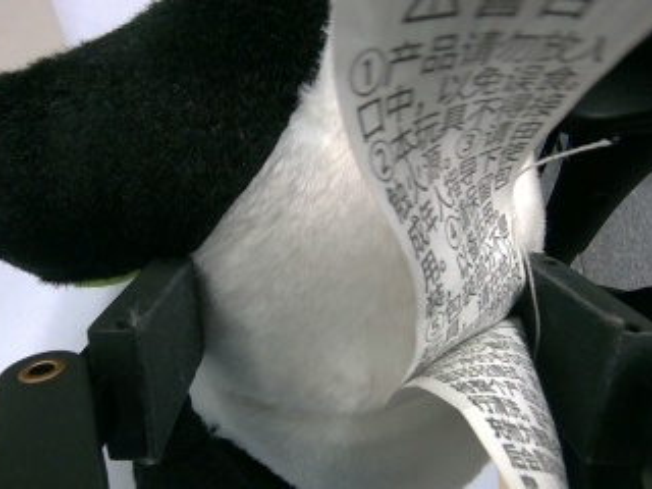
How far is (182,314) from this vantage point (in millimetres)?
84

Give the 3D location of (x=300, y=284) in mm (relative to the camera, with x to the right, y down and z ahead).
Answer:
(-5, 8, 91)

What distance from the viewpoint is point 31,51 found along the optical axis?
26.7 cm

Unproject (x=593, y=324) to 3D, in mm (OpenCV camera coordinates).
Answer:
(44, 13, 73)

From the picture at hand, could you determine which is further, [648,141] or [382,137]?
[648,141]

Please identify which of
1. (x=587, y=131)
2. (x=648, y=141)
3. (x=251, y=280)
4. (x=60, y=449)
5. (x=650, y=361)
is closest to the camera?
(x=60, y=449)

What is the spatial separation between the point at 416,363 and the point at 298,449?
0.040m

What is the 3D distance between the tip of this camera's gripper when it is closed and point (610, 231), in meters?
1.250

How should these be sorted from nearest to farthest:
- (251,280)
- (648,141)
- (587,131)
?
(251,280) < (587,131) < (648,141)

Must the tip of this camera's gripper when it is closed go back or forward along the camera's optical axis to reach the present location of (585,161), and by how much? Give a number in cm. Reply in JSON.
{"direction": "forward", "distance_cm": 27.7}

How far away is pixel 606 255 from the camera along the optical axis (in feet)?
3.611

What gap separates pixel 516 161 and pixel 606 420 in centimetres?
4.6

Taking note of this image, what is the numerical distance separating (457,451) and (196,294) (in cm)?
6.7

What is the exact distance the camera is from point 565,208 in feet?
1.470

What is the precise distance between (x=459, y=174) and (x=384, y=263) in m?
0.023

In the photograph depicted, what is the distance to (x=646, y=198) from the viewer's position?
1.207 m

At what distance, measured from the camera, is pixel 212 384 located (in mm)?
105

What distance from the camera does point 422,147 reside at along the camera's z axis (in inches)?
2.77

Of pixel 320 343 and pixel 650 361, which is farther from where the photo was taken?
pixel 320 343

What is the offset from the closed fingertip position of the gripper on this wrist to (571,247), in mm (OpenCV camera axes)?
(263, -4, 378)

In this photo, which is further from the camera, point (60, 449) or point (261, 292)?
point (261, 292)

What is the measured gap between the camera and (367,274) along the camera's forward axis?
0.293 feet

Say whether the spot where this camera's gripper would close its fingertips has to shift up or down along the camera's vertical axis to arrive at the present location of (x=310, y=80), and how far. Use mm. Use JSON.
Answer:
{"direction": "up", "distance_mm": 46}

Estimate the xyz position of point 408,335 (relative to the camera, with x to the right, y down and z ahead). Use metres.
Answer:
(0.017, 0.018, 0.091)

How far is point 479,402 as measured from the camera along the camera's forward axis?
72mm

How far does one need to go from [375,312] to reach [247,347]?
0.029m

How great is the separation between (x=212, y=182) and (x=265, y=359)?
0.039 meters
